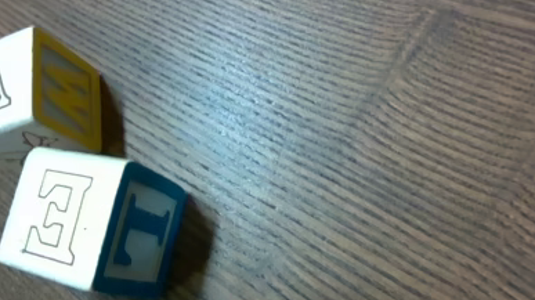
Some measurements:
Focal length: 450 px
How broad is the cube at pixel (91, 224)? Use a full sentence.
From the image, the width of the cube at pixel (91, 224) is estimated at 4.1 cm.
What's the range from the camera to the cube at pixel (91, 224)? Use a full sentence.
The camera's distance to the cube at pixel (91, 224) comes out to 9.9 cm.
